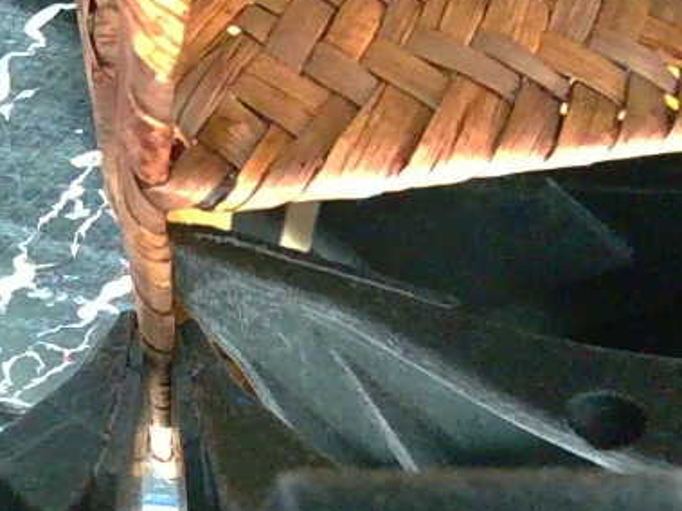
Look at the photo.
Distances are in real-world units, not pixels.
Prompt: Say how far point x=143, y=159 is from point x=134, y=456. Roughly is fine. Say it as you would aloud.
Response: thirty-five millimetres

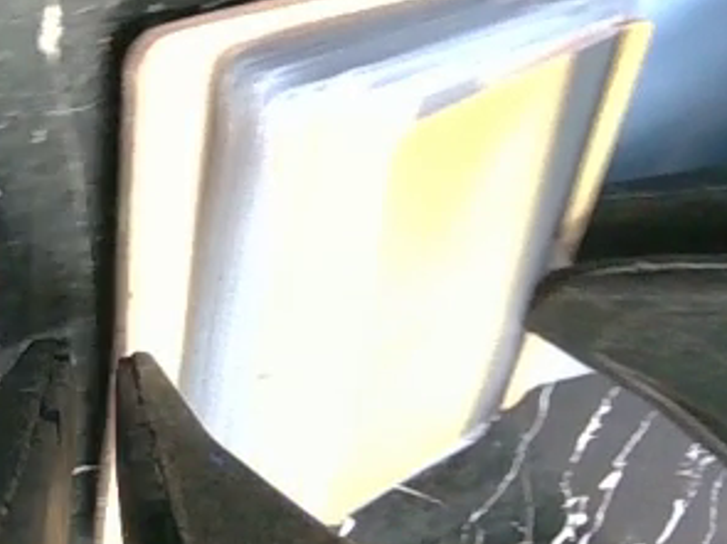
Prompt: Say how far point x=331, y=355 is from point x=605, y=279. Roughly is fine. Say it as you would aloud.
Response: forty-nine millimetres

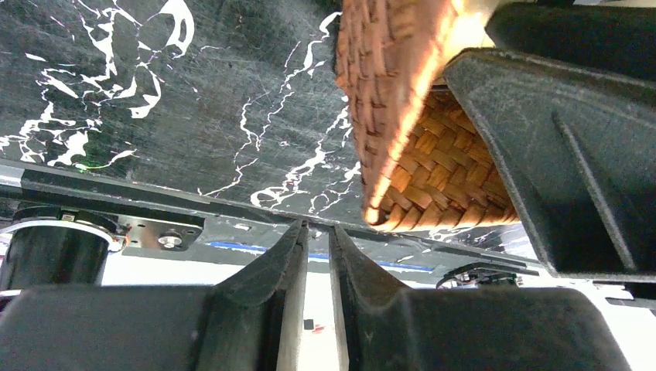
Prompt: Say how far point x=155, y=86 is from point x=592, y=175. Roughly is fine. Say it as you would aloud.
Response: one hundred seventy-three millimetres

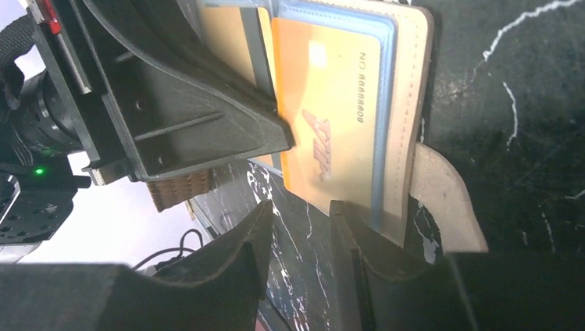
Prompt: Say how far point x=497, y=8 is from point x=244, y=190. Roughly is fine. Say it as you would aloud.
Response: two hundred ninety-one millimetres

